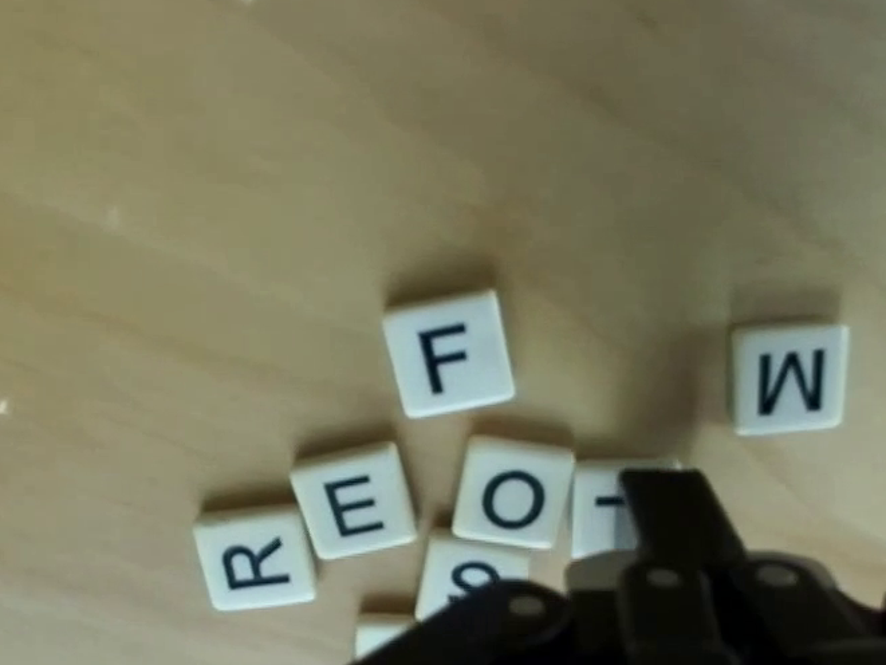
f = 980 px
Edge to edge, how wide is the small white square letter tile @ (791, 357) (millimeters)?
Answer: I'd say 19 mm.
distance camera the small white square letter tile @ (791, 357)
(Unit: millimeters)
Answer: I'd estimate 164 mm.
